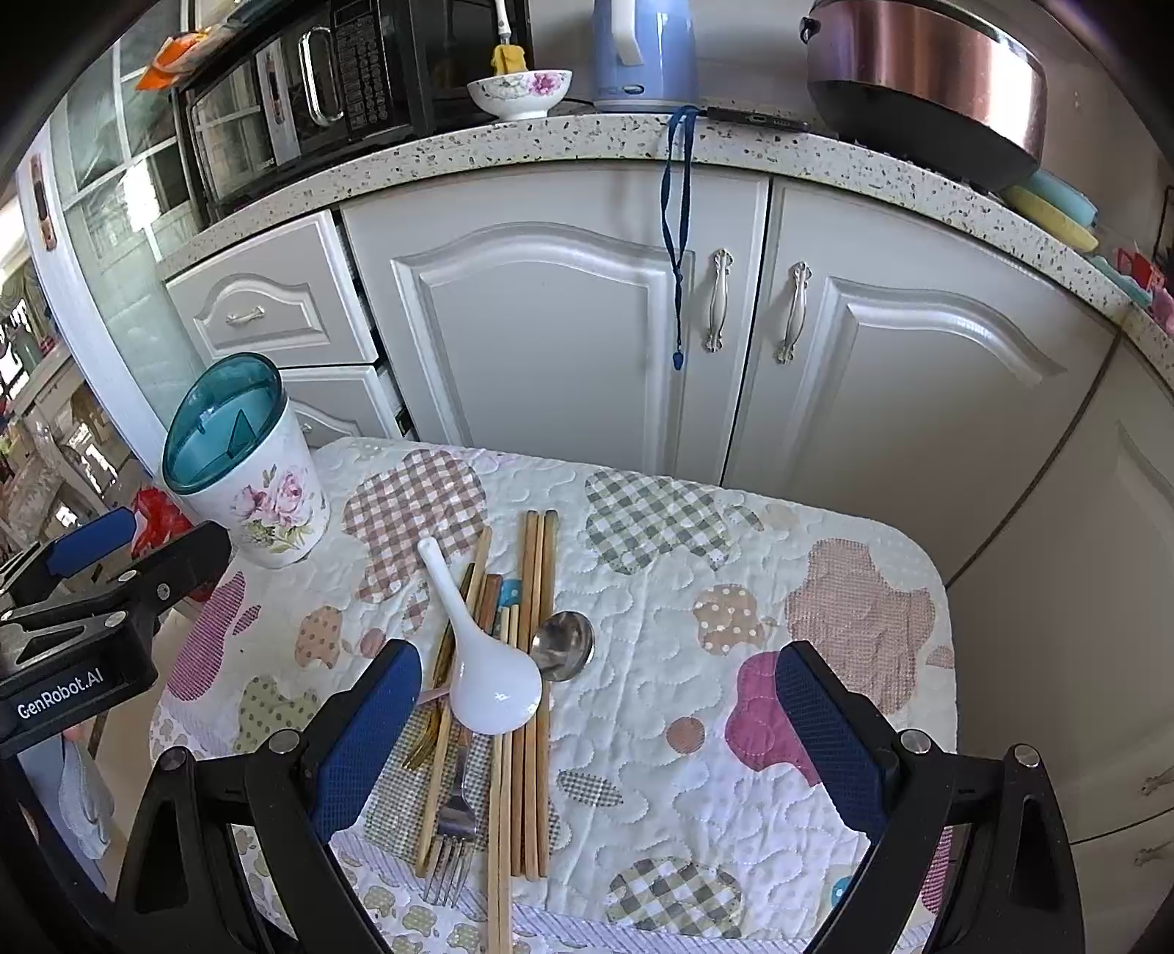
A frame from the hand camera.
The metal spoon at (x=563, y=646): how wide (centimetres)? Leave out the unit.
3.8

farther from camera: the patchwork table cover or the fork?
patchwork table cover

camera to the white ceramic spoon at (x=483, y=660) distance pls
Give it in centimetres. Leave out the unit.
24.3

